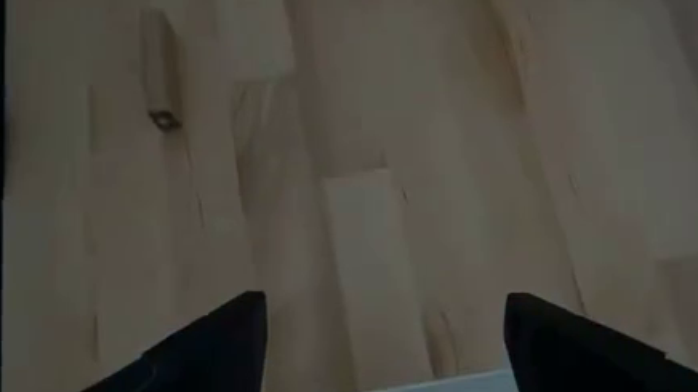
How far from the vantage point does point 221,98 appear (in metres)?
0.34

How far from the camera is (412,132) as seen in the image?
329mm

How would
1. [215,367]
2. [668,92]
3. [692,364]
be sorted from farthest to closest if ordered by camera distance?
[668,92] > [692,364] > [215,367]

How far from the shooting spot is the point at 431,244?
12.06 inches

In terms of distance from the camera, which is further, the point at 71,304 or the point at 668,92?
the point at 668,92

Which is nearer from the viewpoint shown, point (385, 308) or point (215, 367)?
point (215, 367)

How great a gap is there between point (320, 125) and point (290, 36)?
0.230 feet

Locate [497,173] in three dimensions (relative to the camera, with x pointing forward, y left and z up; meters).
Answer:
(0.320, -0.090, 0.013)

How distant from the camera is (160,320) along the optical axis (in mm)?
295

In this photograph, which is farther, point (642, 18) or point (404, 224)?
point (642, 18)

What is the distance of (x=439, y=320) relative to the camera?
0.29 meters

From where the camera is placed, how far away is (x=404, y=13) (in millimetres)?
357

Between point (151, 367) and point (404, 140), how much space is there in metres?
0.27

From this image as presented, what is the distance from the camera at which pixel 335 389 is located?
281mm

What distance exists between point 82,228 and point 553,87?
308 mm

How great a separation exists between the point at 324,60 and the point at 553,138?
6.08 inches

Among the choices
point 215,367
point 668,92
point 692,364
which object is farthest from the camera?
point 668,92

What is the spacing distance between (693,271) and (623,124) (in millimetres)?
97

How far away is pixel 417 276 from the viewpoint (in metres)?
0.30

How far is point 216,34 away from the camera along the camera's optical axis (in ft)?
1.17

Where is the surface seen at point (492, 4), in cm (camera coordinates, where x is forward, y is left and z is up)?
(35.9, -9.7, 13.0)

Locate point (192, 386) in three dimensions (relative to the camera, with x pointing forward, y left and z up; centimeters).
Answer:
(6.5, 2.0, -2.4)

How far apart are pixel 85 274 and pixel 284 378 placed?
0.441 feet
